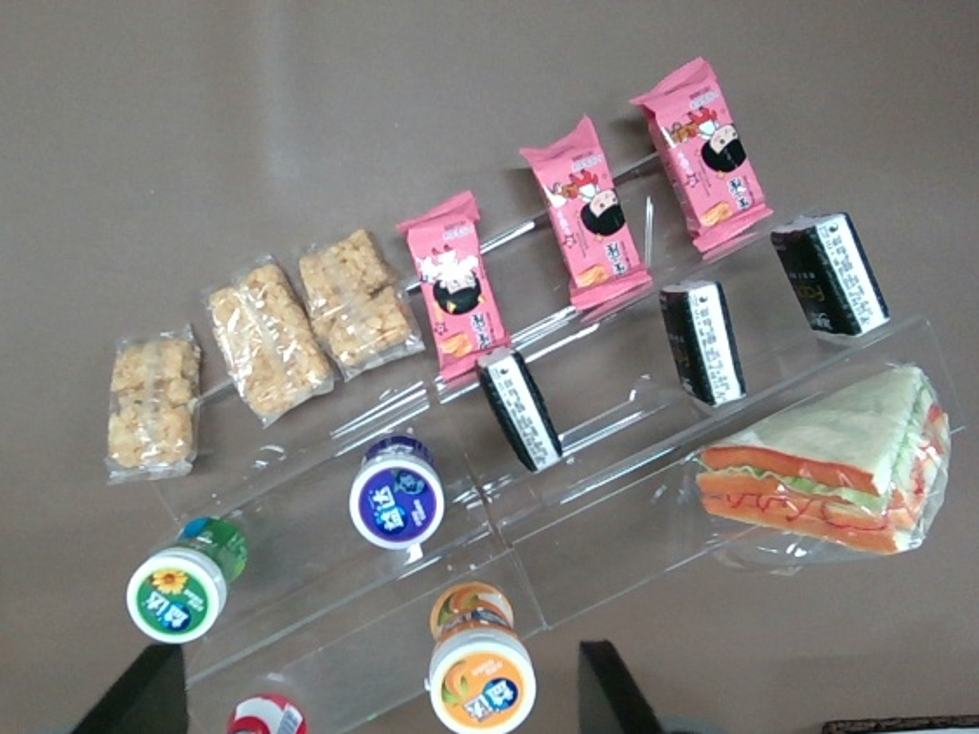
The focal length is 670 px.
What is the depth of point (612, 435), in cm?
55.3
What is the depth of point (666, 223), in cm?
52.6
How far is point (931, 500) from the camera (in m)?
0.359
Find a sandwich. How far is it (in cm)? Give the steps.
Position in the image: (845, 468)
Opposite edges: (802, 404), (859, 548)
Span in the image = √((859 - 802)² + (548 - 404)²) = 155 px
Real span ≈ 8.4 cm
Distance = focal length × real span / span in the image = 670 × 8.4 / 155 = 36.3 cm
